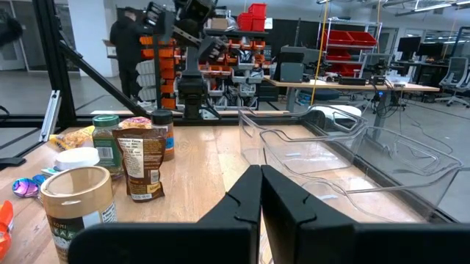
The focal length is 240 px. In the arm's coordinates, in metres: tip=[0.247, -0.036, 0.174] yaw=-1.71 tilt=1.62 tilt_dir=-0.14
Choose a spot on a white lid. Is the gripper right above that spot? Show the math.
White lid: pixel (81, 157)
Spot straight below the gripper: below the picture
Error right in the picture ≈ -0.198 m
Error up in the picture ≈ 0.168 m
Picture right, in the arm's axes = (cos(yaw), sin(yaw)) = (cos(-1.71), sin(-1.71)) = (-0.139, -0.990)
Picture up, in the arm's axes = (-sin(yaw), cos(yaw)) = (0.990, -0.139)
Move = error right × picture right + error up × picture up = -0.198 × (-0.139, -0.990) + 0.168 × (0.990, -0.139) = (0.194, 0.173) m
New position = tip + move = (0.247, -0.036) + (0.194, 0.173) = (0.441, 0.137) m
Length of the move = √(0.194² + 0.173²) = 0.260 m
Lined up (within 0.02 m)? 0.260 ≥ 0.02, so no
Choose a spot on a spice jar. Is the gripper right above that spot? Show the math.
Spice jar: pixel (105, 121)
Spot straight below the gripper: below the picture
Error right in the picture ≈ -0.234 m
Error up in the picture ≈ 0.296 m
Picture right, in the arm's axes = (cos(yaw), sin(yaw)) = (cos(-1.71), sin(-1.71)) = (-0.139, -0.990)
Picture up, in the arm's axes = (-sin(yaw), cos(yaw)) = (0.990, -0.139)
Move = error right × picture right + error up × picture up = -0.234 × (-0.139, -0.990) + 0.296 × (0.990, -0.139) = (0.326, 0.191) m
New position = tip + move = (0.247, -0.036) + (0.326, 0.191) = (0.573, 0.155) m
Length of the move = √(0.326² + 0.191²) = 0.378 m
Lined up (within 0.02 m)? 0.378 ≥ 0.02, so no
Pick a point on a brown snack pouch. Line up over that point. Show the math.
Brown snack pouch: pixel (141, 142)
Spot straight below the gripper: below the picture
Error right in the picture ≈ -0.146 m
Error up in the picture ≈ 0.227 m
Picture right, in the arm's axes = (cos(yaw), sin(yaw)) = (cos(-1.71), sin(-1.71)) = (-0.139, -0.990)
Picture up, in the arm's axes = (-sin(yaw), cos(yaw)) = (0.990, -0.139)
Move = error right × picture right + error up × picture up = -0.146 × (-0.139, -0.990) + 0.227 × (0.990, -0.139) = (0.245, 0.113) m
New position = tip + move = (0.247, -0.036) + (0.245, 0.113) = (0.492, 0.077) m
Length of the move = √(0.245² + 0.113²) = 0.270 m
Lined up before moving (within 0.02 m)? 0.270 ≥ 0.02, so no
